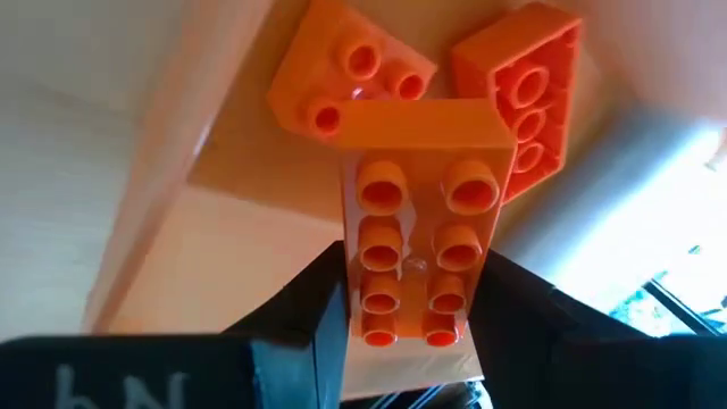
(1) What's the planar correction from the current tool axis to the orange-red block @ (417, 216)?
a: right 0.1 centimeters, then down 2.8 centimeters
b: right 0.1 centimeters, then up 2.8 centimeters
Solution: b
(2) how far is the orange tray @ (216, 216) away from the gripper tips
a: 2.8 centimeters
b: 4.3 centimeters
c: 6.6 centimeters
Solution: c
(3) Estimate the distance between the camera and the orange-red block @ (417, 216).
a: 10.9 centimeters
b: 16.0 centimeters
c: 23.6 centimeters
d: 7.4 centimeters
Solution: d
